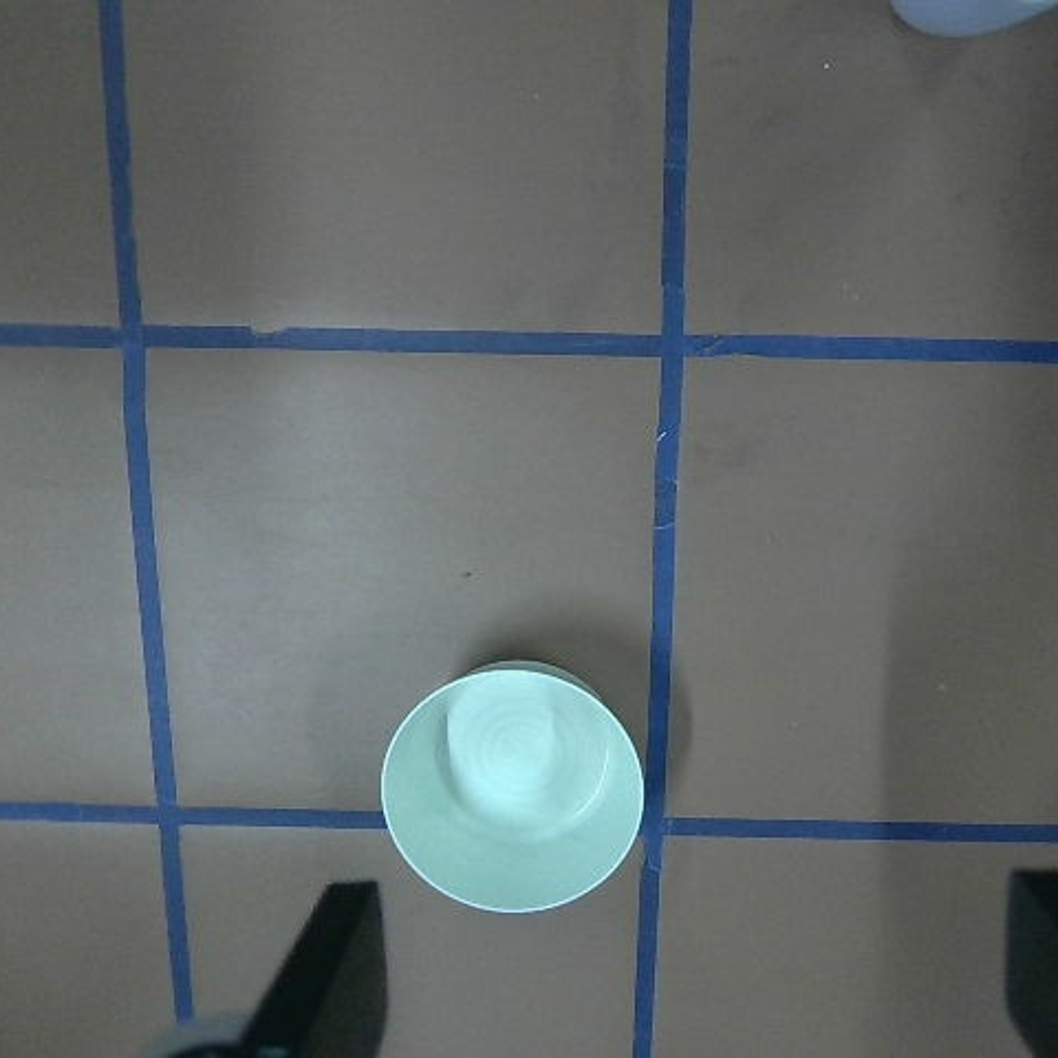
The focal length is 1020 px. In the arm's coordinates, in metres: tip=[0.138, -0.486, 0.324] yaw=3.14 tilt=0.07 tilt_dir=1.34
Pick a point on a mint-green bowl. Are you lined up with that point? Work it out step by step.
Mint-green bowl: pixel (512, 772)
Where the gripper would land: (651, 541)
Error right in the image: about -0.071 m
Error up in the image: about -0.118 m
Image right, in the arm's axes = (cos(yaw), sin(yaw)) = (cos(3.14), sin(3.14)) = (-1.000, 0.002)
Image up, in the arm's axes = (-sin(yaw), cos(yaw)) = (-0.002, -1.000)
Move = error right * image right + error up * image up = -0.071 * (-1.000, 0.002) + (-0.118) * (-0.002, -1.000) = (0.071, 0.118) m
Goal = tip + move = (0.138, -0.486) + (0.071, 0.118) = (0.209, -0.368) m
Distance to move = sqrt(0.071^2 + 0.118^2) = 0.138 m
Lined up (within 0.02 m)? 0.138 >= 0.02, so no
